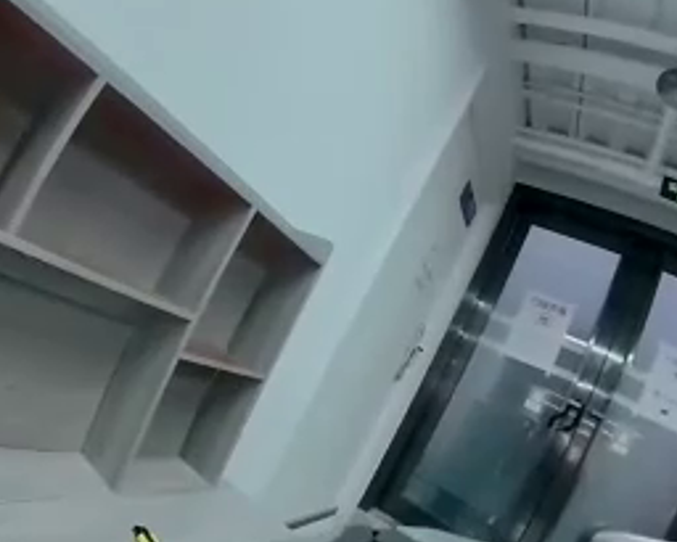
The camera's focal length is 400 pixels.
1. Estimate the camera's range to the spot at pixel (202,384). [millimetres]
About 865 millimetres.
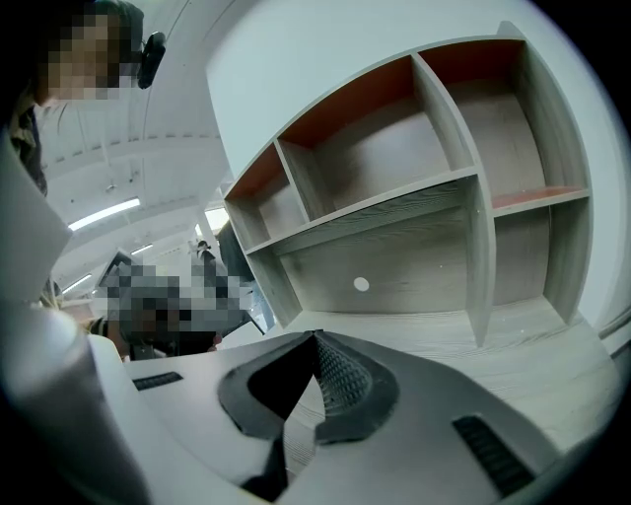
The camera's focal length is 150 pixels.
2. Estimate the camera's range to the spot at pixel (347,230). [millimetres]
About 393 millimetres.
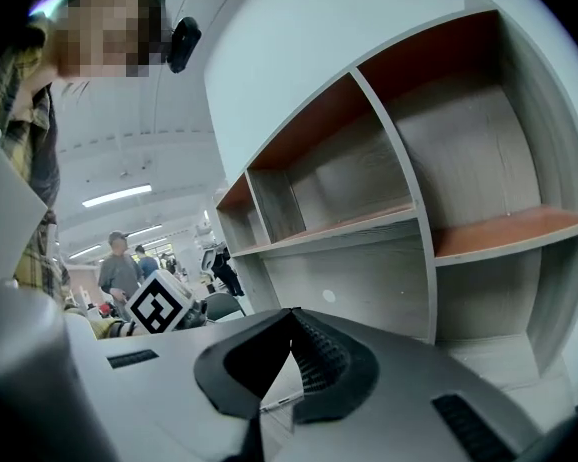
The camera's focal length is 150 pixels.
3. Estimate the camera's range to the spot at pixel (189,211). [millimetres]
About 3762 millimetres.
